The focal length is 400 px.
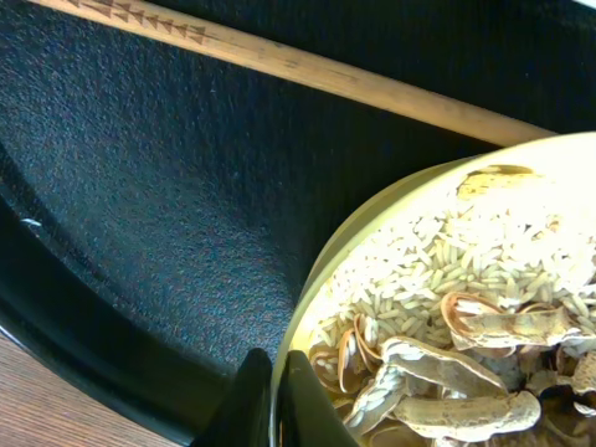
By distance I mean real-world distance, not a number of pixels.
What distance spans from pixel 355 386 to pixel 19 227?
107 mm

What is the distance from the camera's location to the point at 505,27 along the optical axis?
0.107m

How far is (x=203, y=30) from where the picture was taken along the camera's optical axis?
103 millimetres

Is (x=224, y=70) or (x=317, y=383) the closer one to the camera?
(x=317, y=383)

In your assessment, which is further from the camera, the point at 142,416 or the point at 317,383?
the point at 142,416

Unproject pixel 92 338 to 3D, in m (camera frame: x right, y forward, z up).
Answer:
(-0.064, 0.121, -0.036)

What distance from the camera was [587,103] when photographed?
11.4 cm

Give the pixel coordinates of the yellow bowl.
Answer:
(589, 168)

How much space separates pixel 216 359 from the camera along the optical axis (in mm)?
135

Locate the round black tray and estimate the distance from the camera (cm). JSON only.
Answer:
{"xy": [129, 212], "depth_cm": 11.8}

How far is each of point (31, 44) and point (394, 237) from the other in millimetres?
107

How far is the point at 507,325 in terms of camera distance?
108 millimetres

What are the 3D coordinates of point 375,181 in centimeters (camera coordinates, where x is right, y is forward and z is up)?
(2.2, 11.8, 1.2)

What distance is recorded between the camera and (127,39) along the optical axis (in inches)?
4.04

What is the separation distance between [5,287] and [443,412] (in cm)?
12.5

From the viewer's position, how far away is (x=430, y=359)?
0.107 m

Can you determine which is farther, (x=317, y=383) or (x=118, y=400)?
(x=118, y=400)

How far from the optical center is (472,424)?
105 millimetres

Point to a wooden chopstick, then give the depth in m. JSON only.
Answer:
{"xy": [314, 75], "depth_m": 0.108}

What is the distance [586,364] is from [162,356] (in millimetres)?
123
